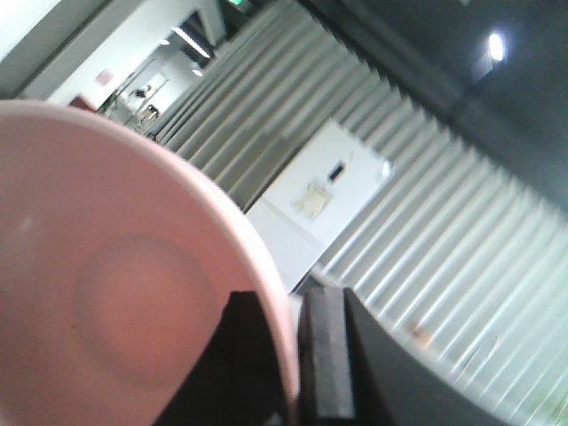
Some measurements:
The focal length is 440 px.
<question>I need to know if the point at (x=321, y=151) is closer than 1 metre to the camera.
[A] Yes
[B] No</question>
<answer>B</answer>
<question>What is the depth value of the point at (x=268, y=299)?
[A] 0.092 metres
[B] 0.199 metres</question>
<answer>A</answer>
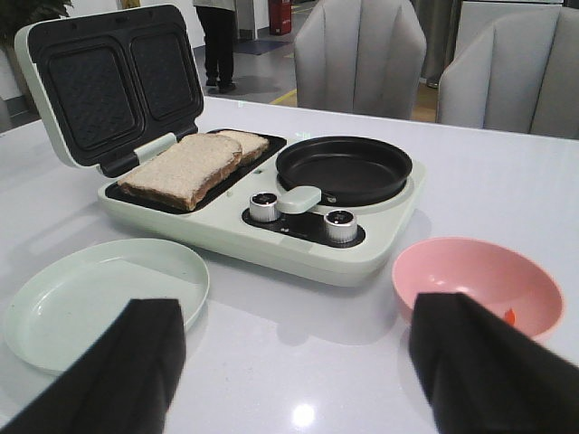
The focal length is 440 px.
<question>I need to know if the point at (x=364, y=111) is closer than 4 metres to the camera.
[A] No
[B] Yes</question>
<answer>B</answer>
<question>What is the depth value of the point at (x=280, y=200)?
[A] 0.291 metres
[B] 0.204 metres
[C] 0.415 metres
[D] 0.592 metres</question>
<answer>C</answer>
